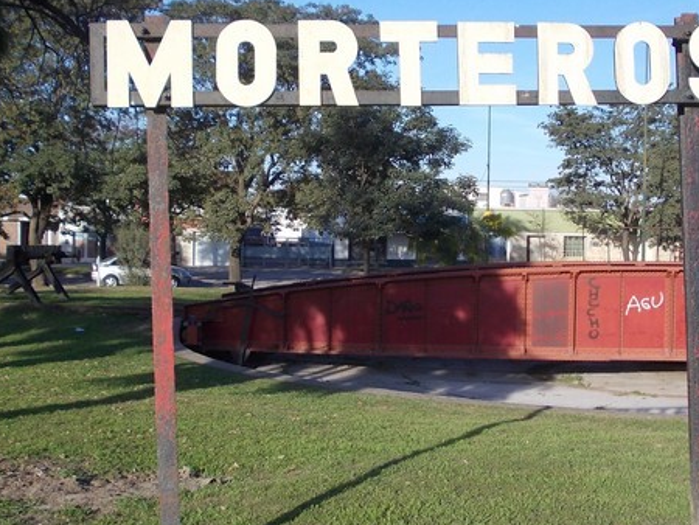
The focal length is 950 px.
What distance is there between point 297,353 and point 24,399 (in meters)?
8.65

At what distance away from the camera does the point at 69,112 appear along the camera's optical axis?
20.6 metres

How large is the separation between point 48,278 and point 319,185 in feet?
31.1

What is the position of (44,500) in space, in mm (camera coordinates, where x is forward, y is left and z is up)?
(6811, 2142, -1676)

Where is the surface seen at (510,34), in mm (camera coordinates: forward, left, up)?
(5526, -936, 1324)

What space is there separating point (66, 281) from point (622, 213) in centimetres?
2578

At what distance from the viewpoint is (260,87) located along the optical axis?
5312mm

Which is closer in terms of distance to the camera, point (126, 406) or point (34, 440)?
point (34, 440)

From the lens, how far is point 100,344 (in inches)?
721

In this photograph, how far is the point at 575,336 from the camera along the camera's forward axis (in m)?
17.7

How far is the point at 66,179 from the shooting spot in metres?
35.8

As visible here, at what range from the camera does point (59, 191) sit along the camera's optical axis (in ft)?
123

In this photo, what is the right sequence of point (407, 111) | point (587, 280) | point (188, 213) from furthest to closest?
1. point (188, 213)
2. point (407, 111)
3. point (587, 280)

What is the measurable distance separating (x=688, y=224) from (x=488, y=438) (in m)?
4.30

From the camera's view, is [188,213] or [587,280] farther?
[188,213]

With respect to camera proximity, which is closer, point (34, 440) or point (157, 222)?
point (157, 222)

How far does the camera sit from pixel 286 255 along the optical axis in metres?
77.8

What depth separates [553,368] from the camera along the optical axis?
19271mm

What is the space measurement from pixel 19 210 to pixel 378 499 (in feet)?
164

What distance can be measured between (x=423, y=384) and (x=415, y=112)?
1381cm

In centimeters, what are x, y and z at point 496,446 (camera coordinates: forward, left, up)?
(894, -139, -174)

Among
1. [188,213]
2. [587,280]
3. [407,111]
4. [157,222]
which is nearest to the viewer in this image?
[157,222]

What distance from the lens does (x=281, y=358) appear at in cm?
2081
